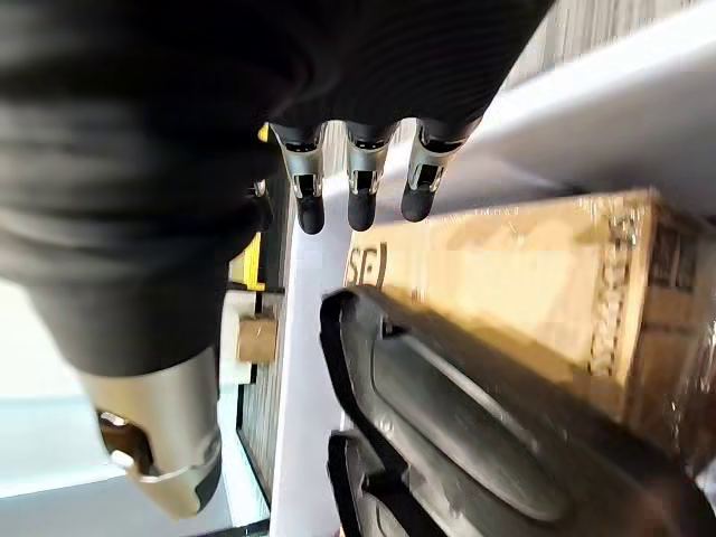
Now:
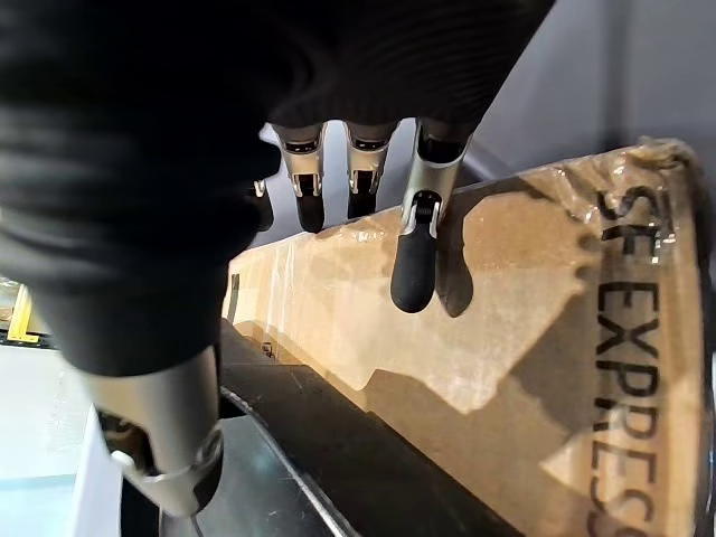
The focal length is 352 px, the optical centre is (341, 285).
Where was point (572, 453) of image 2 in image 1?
[567, 353]
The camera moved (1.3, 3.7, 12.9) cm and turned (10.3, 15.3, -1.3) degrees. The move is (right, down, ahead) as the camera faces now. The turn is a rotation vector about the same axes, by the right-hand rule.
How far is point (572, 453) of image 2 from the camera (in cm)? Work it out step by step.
Same point in image 1: (567, 353)
Lens distortion: small
With the camera's turn undone = (567, 353) rotated by (-10.3, -15.3, 1.3) degrees = (457, 413)
Parallax in x = 457 − 572 = -115 px
Pixels from centre = 457 − 341 = 116 px
Depth = (focal length × move right − pixels from centre × move ahead) / parallax = (352 × 1.3 − 116 × 12.9) / (-115) = (457.6 − 1496.4) / (-115) = -1038.8 / (-115) = 9.0 cm
